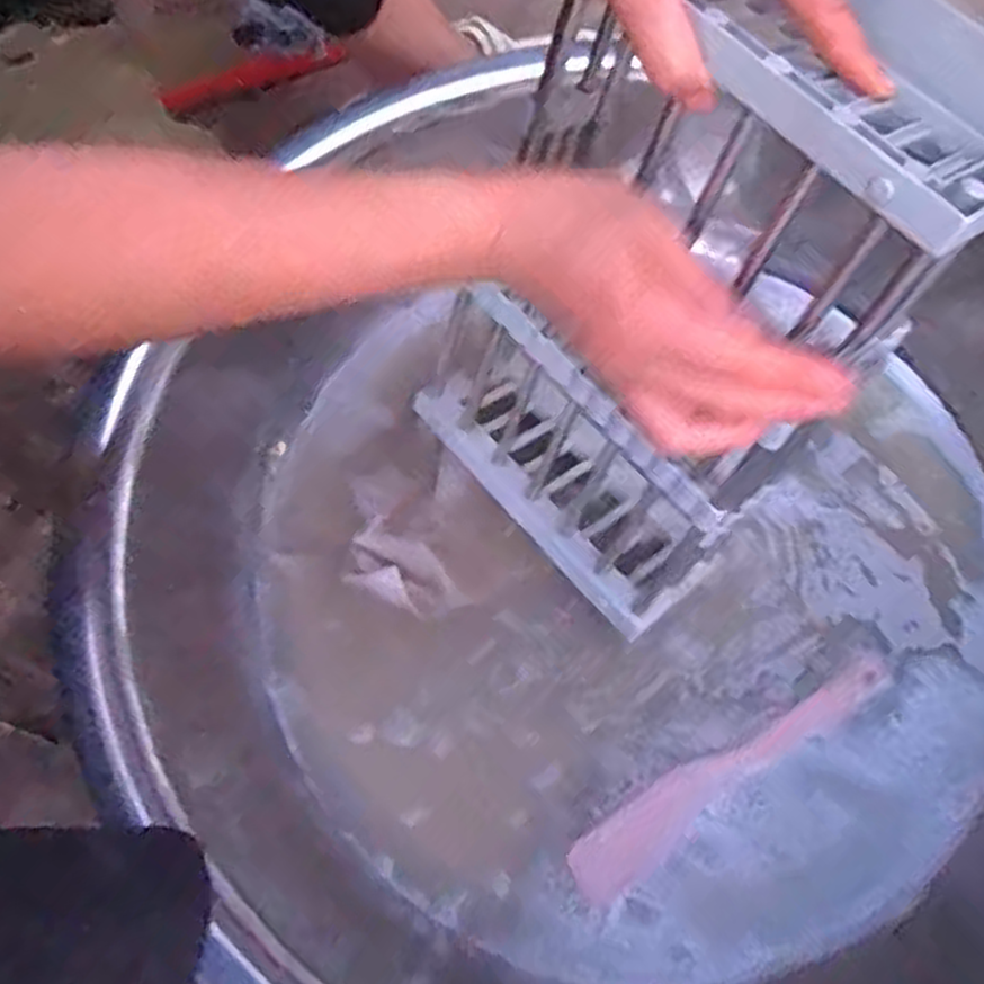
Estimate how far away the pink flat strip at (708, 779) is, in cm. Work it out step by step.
Opposite edges: (576, 885), (877, 657)
Actual size ~ 22.4 cm
Apparent size = sqrt((877 - 576)**2 + (885 - 657)**2) = 378 px
Focal length ~ 890 px
Depth = focal length * actual size / apparent size = 890 * 22.4 / 378 = 52.7 cm
